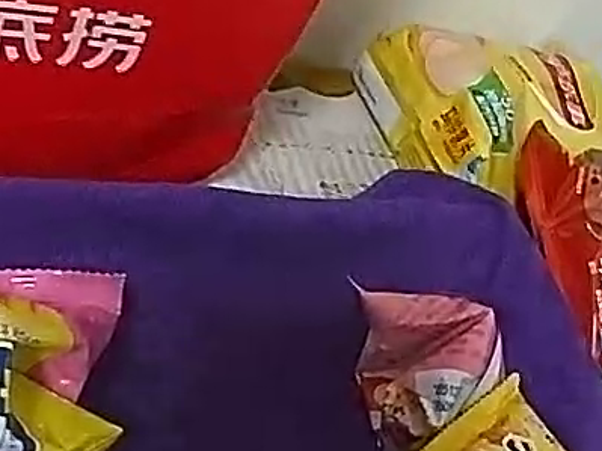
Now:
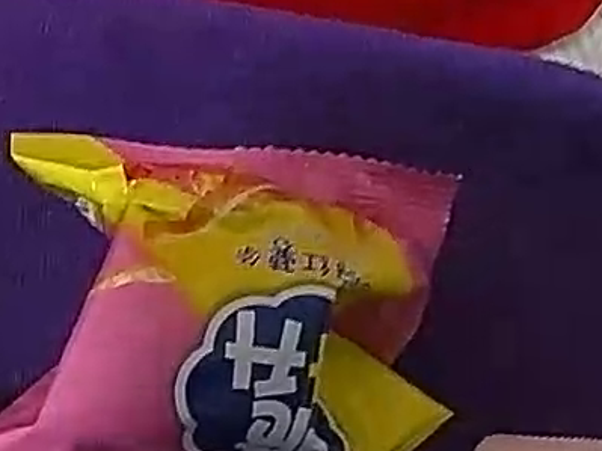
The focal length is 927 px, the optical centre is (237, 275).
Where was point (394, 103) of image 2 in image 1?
[77, 232]
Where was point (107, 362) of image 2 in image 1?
out of view
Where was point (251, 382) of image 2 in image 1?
out of view
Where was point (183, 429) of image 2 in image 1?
out of view
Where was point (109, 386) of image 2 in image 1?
out of view
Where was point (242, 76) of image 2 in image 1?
out of view
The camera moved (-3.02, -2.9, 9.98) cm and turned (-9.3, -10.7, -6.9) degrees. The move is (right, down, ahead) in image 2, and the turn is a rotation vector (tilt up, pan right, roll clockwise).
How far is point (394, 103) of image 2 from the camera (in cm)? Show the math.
Same point in image 1: (77, 232)
Lens distortion: small
Corrected for the turn = (77, 232) rotated by (9.3, 10.7, 6.9) degrees = (266, 72)
Disparity in x = 266 - 394 = -128 px
Pixels from centre = 266 - 237 = 29 px
Depth = (focal length * move right - pixels from centre * move ahead) / disparity = (927 * (-3.02) - 29 * 9.98) / (-128) = (-2799.54 - 289.42) / (-128) = -3088.96 / (-128) = 24.1 cm
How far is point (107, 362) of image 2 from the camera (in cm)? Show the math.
Same point in image 1: out of view, so can't triangulate
Estimated depth ~ 14.7 cm
